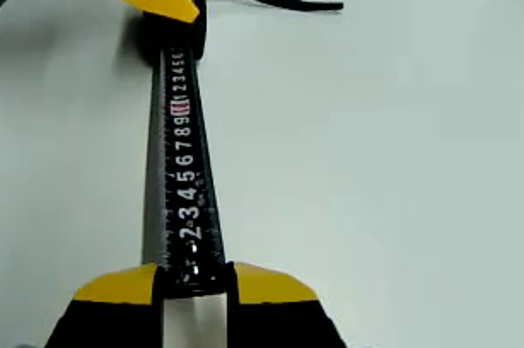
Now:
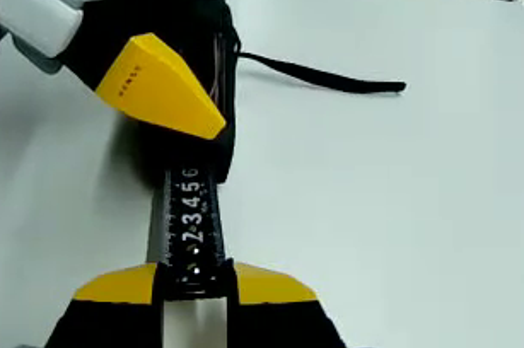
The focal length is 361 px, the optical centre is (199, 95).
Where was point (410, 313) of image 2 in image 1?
[337, 141]
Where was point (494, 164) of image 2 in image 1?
[416, 63]
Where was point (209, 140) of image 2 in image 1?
[189, 24]
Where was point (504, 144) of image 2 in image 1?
[429, 52]
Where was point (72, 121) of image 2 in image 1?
[87, 35]
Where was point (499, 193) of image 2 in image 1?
[418, 81]
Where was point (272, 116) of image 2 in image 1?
[236, 26]
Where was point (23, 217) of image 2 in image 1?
[56, 92]
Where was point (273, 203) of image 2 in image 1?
[235, 74]
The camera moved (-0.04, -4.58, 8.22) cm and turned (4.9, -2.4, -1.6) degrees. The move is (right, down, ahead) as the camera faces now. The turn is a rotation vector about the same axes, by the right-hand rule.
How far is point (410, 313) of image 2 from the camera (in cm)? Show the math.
In image 1: (337, 141)
Lens distortion: too large to triangulate
Estimated depth ≈ 11.4 cm
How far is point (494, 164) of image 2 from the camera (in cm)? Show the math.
In image 1: (416, 63)
Lens distortion: too large to triangulate
Estimated depth ≈ 18.1 cm
